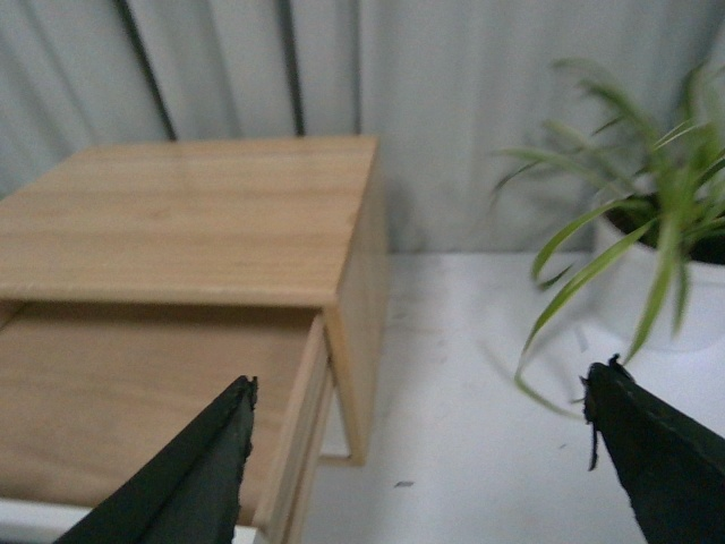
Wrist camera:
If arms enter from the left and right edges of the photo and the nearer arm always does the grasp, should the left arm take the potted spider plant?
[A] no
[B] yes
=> A
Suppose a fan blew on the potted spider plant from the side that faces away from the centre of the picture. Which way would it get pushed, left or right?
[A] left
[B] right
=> A
